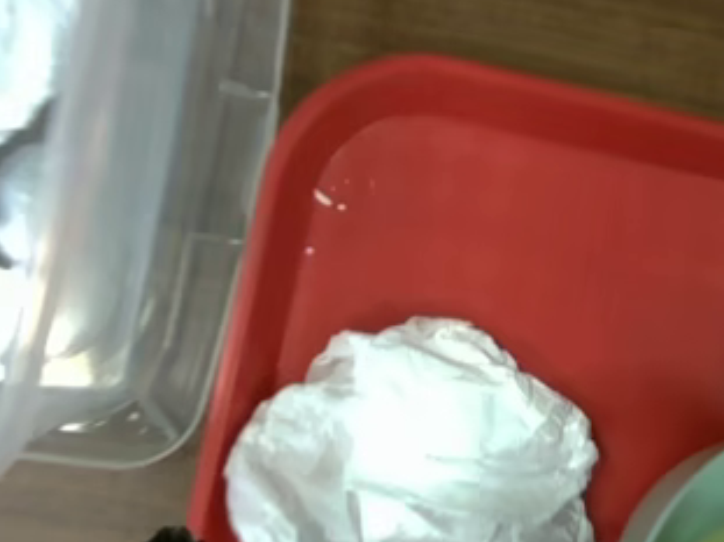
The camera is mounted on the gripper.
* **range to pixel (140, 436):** 236 millimeters.
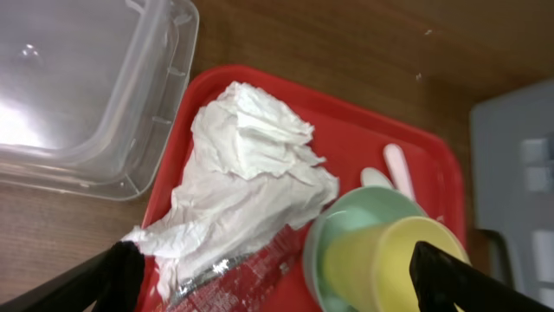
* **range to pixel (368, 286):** 167 millimeters.
